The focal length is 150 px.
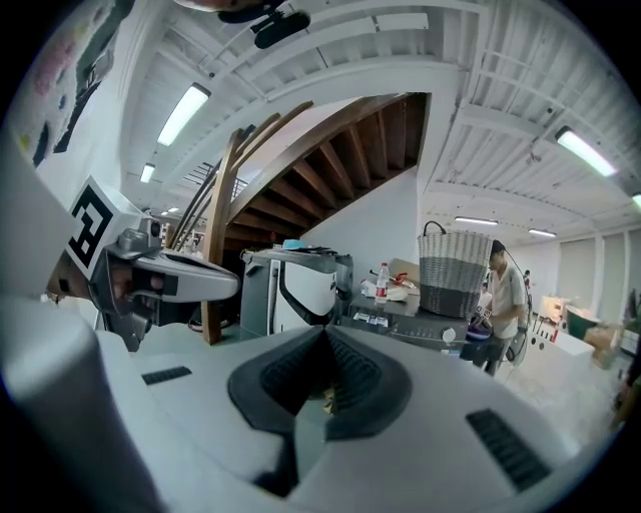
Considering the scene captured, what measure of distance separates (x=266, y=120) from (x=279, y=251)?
133.0cm

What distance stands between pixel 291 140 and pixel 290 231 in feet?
4.321

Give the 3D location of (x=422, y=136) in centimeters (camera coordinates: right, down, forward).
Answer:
(109.9, -131.1, 127.5)

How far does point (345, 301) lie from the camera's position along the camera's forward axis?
5.500ft

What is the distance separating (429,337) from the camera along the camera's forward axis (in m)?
0.544

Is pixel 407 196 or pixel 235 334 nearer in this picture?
pixel 235 334

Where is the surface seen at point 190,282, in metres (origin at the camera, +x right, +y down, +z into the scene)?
(-0.110, 0.024, 0.098)

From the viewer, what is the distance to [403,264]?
6.233 feet

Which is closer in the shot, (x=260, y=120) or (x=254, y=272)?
(x=254, y=272)

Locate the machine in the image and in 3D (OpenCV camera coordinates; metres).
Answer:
(420,326), at (0.427, 0.332, 0.570)

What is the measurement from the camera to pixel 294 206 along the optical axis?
1769mm

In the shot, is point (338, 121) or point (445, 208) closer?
point (338, 121)

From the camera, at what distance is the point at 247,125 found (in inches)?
49.84

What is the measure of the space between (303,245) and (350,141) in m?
1.015

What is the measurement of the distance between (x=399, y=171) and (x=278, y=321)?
2.329 metres

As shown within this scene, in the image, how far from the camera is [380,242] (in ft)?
6.734

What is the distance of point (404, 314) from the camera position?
0.624 meters

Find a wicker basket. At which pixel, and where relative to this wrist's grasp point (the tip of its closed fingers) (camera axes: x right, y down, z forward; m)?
(452,271), offset (0.605, 0.035, 0.475)

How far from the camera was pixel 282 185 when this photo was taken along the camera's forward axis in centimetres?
138.6
